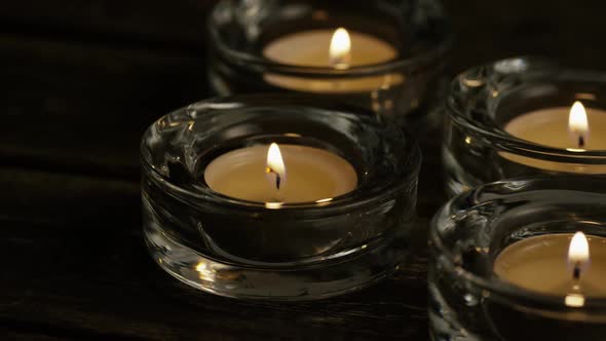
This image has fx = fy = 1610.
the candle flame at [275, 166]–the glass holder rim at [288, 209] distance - 1.4 inches
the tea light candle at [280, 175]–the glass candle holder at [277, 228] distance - 1.3 inches
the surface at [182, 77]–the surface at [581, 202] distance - 6.2 inches
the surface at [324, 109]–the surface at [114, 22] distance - 5.4 inches
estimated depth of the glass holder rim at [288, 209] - 14.9 inches
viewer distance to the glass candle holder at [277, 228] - 15.0 inches
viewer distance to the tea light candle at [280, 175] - 16.2 inches
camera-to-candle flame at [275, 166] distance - 16.2 inches
